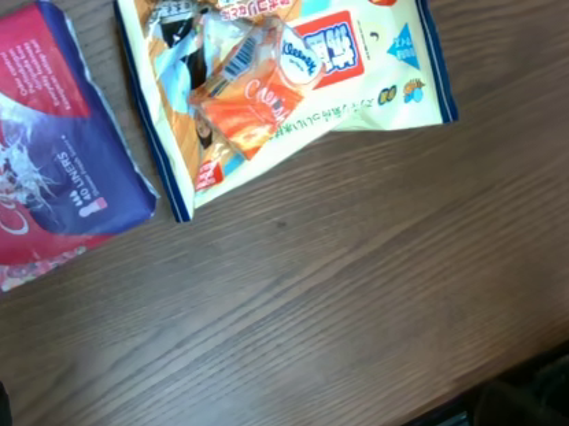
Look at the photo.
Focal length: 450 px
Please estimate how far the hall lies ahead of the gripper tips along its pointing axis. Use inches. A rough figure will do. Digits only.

Not in the image

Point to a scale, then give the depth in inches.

Not found

